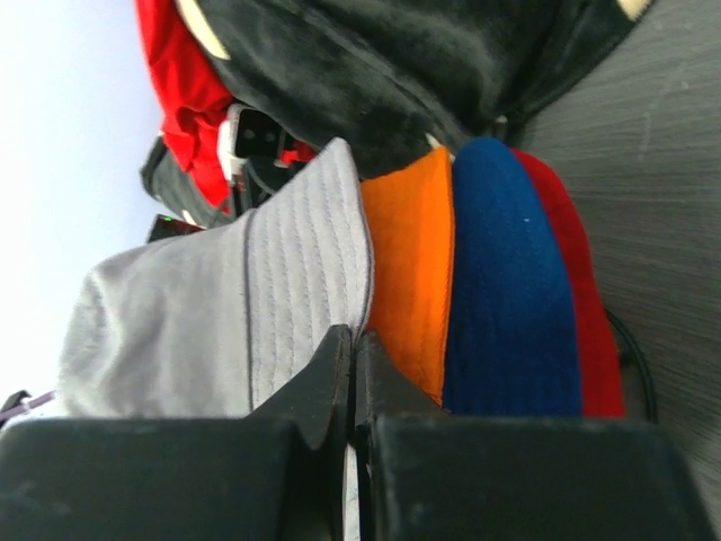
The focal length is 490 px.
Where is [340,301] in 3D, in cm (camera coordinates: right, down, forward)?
(-0.6, 0.9, 14.6)

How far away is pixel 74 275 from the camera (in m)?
0.777

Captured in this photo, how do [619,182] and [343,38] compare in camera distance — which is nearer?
[619,182]

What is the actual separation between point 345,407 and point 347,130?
0.330 meters

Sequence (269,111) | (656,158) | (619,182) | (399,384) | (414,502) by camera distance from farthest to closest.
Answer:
(269,111), (619,182), (656,158), (399,384), (414,502)

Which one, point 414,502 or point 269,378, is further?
point 269,378

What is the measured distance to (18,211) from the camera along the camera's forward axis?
739mm

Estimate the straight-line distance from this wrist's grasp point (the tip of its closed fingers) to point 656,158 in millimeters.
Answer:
222

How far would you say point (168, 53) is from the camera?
38.2cm

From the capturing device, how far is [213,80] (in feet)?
1.295

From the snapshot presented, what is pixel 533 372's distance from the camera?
138 millimetres

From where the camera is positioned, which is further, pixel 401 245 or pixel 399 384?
pixel 401 245

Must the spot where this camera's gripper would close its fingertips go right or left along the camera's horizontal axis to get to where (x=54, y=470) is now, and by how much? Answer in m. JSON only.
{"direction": "left", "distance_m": 0.018}

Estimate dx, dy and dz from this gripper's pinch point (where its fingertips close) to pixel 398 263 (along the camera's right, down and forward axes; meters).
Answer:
(0.014, -0.022, 0.002)

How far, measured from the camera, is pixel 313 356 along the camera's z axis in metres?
0.113

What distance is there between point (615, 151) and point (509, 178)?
18.0cm

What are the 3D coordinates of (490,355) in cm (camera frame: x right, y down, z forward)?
(3.8, 2.5, 14.3)

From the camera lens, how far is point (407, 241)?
0.502 ft

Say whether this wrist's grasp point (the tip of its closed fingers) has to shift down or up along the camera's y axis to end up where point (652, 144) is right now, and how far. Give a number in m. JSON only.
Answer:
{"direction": "up", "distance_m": 0.091}

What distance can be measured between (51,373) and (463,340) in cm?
85.6

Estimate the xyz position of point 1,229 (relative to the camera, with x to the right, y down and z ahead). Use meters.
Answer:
(-0.545, -0.062, 0.736)

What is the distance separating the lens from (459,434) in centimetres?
3.4

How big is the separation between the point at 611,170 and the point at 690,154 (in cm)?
5.1

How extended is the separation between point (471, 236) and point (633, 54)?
22.8 centimetres

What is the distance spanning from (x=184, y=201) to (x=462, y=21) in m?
0.443

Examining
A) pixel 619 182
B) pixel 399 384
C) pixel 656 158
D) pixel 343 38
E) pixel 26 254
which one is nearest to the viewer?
pixel 399 384

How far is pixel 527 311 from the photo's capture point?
14.3 centimetres
